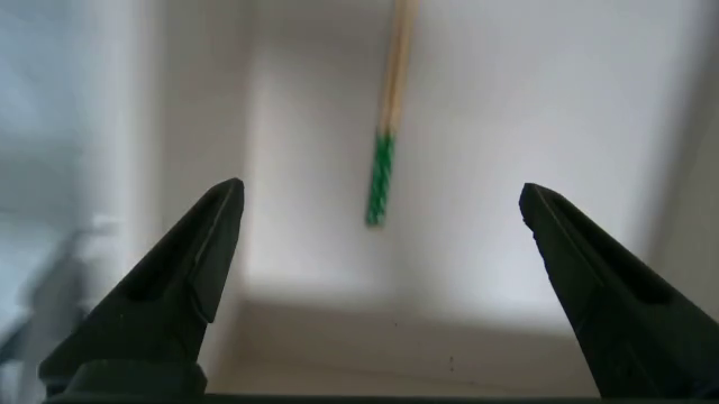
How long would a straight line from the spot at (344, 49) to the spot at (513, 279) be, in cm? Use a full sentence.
distance from the spot at (344, 49) to the spot at (513, 279) is roughly 22.4 centimetres
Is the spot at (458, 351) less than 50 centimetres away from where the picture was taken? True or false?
True.
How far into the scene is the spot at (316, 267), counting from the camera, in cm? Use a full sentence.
From where the picture was taken, the spot at (316, 267) is about 30.4 centimetres away.
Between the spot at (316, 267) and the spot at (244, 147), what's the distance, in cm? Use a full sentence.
From the spot at (316, 267) to the spot at (244, 147) it is 11.2 centimetres.
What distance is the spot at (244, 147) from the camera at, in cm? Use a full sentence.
The depth of the spot at (244, 147) is 26.1 centimetres.
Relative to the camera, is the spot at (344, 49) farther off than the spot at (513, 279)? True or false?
False.
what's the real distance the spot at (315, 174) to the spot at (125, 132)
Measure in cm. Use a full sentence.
Between the spot at (315, 174) and the spot at (125, 132), the distance is 15.3 centimetres.
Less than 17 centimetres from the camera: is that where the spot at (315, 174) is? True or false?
False.
